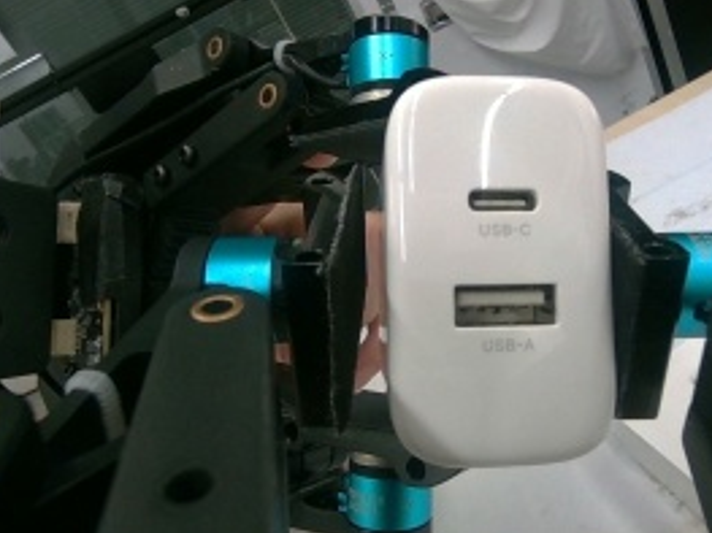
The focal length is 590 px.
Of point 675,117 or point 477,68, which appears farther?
point 477,68

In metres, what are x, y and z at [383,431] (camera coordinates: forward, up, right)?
(0.097, -0.027, 0.005)

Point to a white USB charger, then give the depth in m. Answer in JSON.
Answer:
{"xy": [499, 366], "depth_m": 0.081}

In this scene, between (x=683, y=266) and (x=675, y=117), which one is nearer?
(x=683, y=266)

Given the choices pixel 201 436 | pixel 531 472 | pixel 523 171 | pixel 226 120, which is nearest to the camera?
pixel 201 436

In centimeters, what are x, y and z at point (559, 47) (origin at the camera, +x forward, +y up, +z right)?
(166.5, 65.0, 60.2)

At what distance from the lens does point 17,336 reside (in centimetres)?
13.4

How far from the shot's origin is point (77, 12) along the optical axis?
6.186 ft

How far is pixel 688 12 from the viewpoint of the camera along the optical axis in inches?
63.08

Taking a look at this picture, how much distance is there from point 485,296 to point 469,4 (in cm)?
175.1

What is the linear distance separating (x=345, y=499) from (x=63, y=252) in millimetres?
87

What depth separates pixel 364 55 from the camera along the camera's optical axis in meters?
0.106

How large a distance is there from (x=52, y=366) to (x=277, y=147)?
74 millimetres

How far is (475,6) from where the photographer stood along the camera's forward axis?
1633 mm

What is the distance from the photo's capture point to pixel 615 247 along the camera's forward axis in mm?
82

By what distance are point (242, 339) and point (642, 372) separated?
57mm

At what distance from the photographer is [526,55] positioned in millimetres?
1685

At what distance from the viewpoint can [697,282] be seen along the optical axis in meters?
0.080
